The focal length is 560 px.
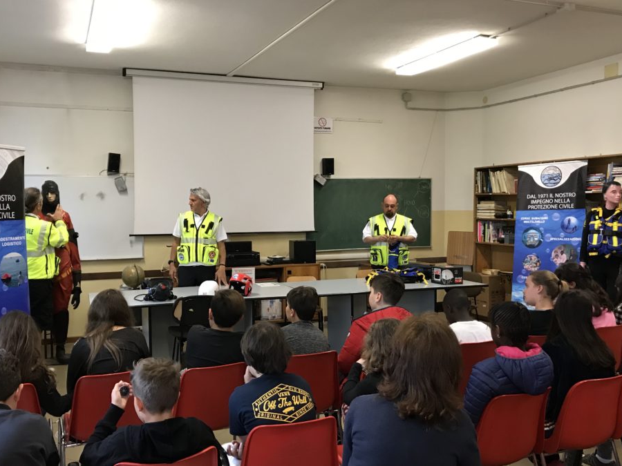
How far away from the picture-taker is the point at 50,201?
5.53 meters

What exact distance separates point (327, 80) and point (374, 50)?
1.64 metres

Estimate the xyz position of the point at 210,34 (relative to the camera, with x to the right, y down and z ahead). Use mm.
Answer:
(-987, -1952, 5470)

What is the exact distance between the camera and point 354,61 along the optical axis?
6.74m

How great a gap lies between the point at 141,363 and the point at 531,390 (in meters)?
1.60

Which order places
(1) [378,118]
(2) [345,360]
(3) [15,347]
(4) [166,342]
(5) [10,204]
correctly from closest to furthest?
1. (3) [15,347]
2. (2) [345,360]
3. (5) [10,204]
4. (4) [166,342]
5. (1) [378,118]

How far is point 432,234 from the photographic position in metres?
8.88

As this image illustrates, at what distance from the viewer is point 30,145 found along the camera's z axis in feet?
21.2

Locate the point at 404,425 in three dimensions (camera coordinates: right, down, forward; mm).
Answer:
(257, 529, 1549)

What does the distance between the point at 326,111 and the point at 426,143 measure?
5.68ft

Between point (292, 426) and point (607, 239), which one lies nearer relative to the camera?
point (292, 426)

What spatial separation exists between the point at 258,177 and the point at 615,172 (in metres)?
4.31

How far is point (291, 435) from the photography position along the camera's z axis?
2085mm

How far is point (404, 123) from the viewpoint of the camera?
860 cm

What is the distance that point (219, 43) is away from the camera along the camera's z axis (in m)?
5.78

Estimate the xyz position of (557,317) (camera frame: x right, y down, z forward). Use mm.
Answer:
(1274, 440, 2949)

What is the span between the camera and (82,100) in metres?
6.70

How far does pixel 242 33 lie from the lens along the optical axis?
548 centimetres

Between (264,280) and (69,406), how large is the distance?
15.3 ft

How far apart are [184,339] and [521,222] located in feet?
12.8

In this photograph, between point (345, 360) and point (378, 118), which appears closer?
point (345, 360)

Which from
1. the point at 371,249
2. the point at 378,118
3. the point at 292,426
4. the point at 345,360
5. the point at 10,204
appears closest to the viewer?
the point at 292,426

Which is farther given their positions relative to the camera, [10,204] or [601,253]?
[601,253]
